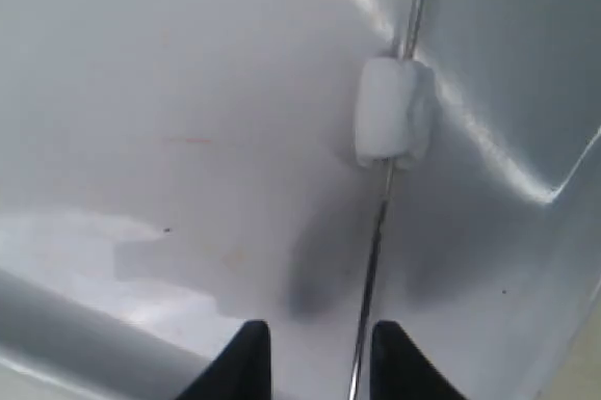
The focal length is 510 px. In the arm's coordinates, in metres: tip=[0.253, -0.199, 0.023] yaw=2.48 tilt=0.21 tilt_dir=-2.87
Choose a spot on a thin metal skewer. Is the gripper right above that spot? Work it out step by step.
Thin metal skewer: at (408, 47)
Spot straight below the gripper: (311, 313)
Gap right in the picture ≈ 0.024 m
Gap up in the picture ≈ 0.073 m
Picture right, in the arm's axes = (cos(yaw), sin(yaw)) = (cos(2.48), sin(2.48)) = (-0.789, 0.614)
Picture up, in the arm's axes = (-sin(yaw), cos(yaw)) = (-0.614, -0.789)
Move = gap right × picture right + gap up × picture up = 0.024 × (-0.789, 0.614) + 0.073 × (-0.614, -0.789) = (-0.064, -0.043) m
Target = tip + move = (0.253, -0.199) + (-0.064, -0.043) = (0.189, -0.242) m
Distance to move = √((-0.064)² + (-0.043)²) = 0.077 m
Lined up (within 0.02 m)? 0.077 ≥ 0.02, so no
